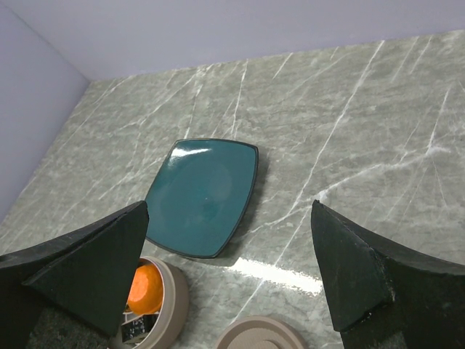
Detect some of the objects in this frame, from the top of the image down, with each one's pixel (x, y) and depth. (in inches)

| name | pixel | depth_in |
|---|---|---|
| dark teal square plate | [200, 194] | 17.2 |
| orange fruit | [146, 292] | 13.5 |
| beige round pot | [173, 313] | 13.1 |
| small black box | [133, 331] | 13.0 |
| beige pot lid | [257, 332] | 12.1 |

